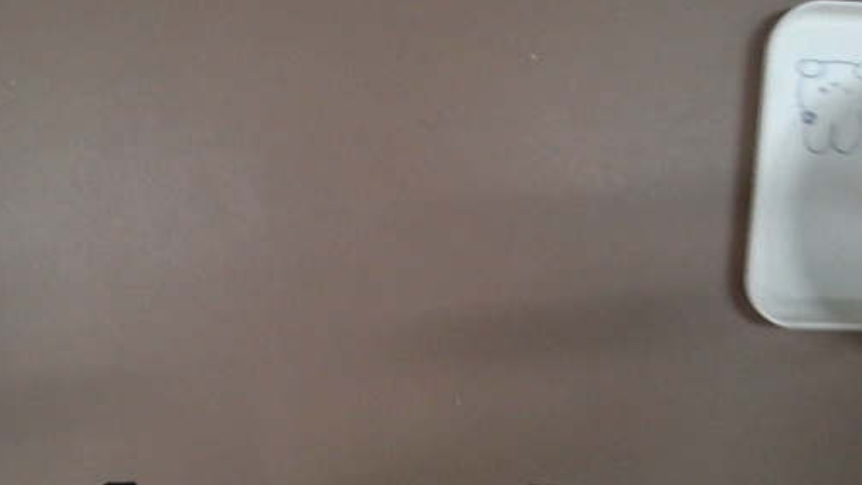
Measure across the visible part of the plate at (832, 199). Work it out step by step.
Actual span ~ 22.4 cm
Edges: (828, 2), (828, 329)
Span in the image = 329 - 2 = 327 px
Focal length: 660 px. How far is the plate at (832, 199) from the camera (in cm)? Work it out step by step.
Depth = focal length * actual span / span in the image = 660 * 22.4 / 327 = 45.2 cm
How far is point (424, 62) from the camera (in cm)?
43.7
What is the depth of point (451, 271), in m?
0.452
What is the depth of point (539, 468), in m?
0.469
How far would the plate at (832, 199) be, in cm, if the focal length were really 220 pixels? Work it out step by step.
Depth = focal length * actual span / span in the image = 220 * 22.4 / 327 = 15.1 cm
